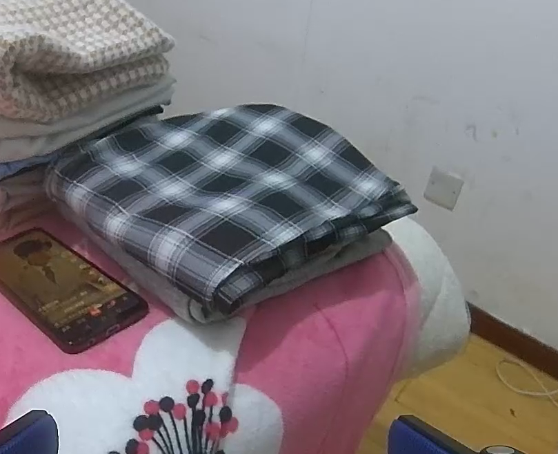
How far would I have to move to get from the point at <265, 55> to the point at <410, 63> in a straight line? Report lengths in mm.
402 millimeters.

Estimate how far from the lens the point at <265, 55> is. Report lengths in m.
1.366 meters.

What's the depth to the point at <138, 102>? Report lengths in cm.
51.0 centimeters.

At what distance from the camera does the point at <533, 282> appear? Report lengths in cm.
118.5 centimeters.

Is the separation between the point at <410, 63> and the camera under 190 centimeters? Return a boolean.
True

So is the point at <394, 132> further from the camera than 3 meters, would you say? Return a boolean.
False

